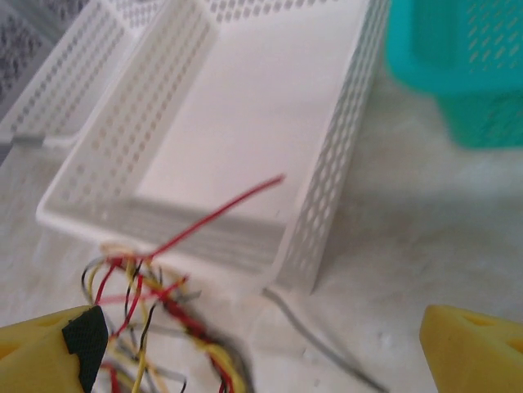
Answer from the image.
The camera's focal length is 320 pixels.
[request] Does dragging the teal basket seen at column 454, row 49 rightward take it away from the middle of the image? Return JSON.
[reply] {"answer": "yes"}
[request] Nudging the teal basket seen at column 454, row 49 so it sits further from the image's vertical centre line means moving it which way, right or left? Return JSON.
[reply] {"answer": "right"}
